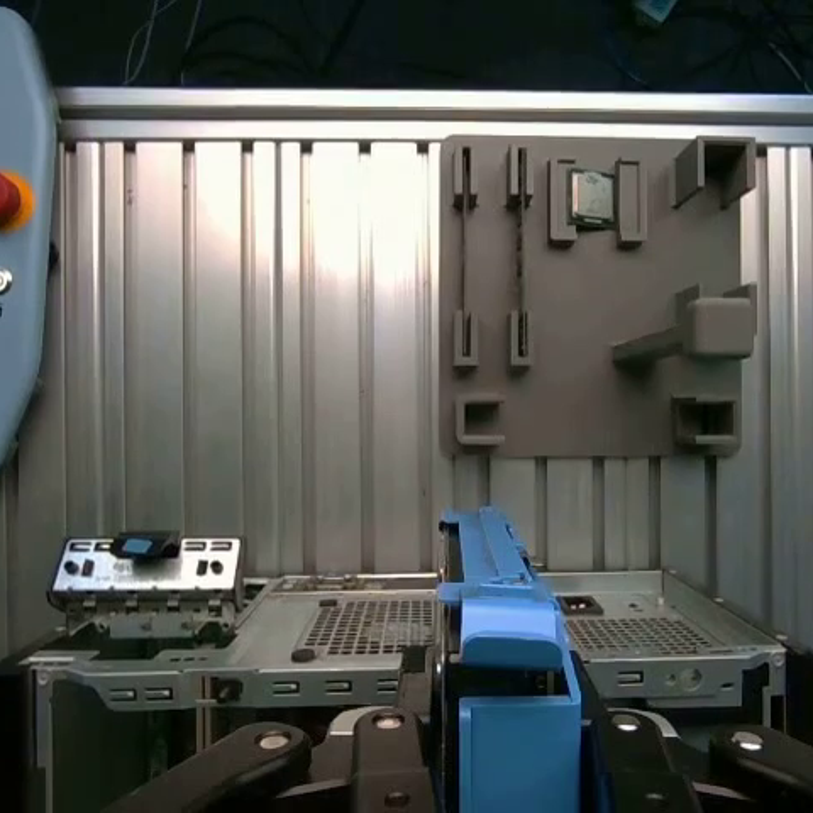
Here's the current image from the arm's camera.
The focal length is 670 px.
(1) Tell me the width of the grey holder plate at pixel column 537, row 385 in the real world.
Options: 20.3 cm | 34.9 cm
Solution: 20.3 cm
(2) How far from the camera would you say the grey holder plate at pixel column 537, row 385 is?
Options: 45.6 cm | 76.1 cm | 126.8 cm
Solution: 45.6 cm
